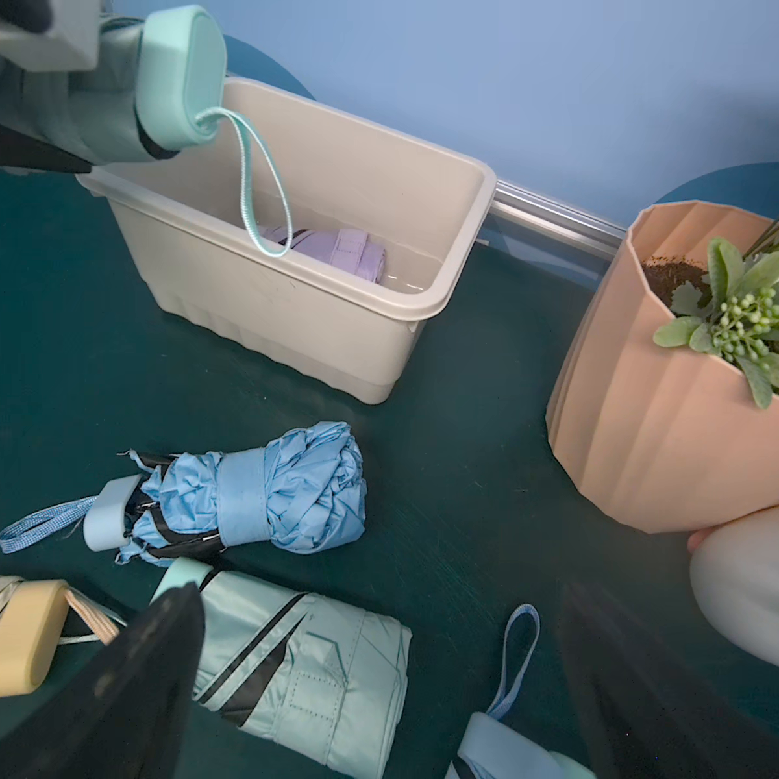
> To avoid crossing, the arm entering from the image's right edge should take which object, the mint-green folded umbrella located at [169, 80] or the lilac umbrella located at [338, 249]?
the lilac umbrella
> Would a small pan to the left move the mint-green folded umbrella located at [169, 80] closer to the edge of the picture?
no
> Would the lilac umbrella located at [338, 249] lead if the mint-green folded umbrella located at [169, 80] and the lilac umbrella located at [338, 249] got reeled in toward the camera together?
no
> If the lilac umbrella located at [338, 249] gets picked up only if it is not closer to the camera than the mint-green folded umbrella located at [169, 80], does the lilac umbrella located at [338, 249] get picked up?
yes
